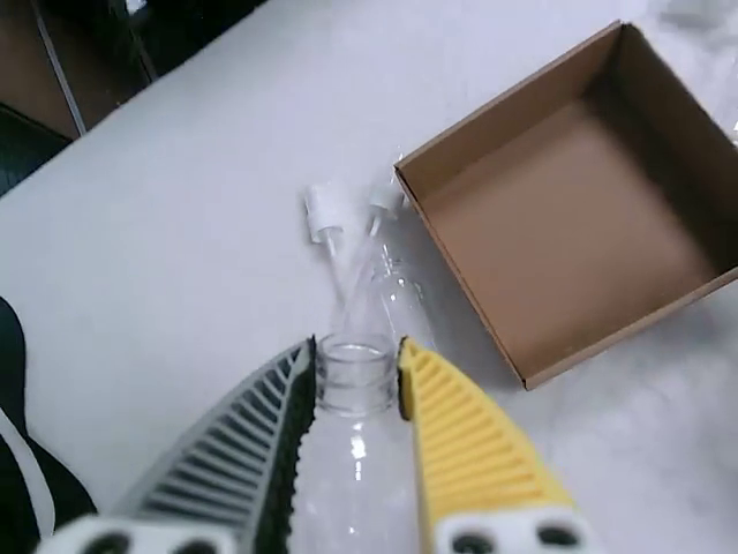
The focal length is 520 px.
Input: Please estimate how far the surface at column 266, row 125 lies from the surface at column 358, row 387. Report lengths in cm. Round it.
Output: About 32 cm apart.
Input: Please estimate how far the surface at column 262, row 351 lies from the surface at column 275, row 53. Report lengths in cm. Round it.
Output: About 23 cm apart.
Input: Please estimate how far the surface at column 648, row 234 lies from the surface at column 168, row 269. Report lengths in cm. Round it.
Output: About 33 cm apart.
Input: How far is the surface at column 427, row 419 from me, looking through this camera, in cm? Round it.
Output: 11 cm.
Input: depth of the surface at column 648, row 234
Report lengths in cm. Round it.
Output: Close to 32 cm.
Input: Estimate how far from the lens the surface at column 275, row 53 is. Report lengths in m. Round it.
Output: The surface at column 275, row 53 sits about 0.42 m away.
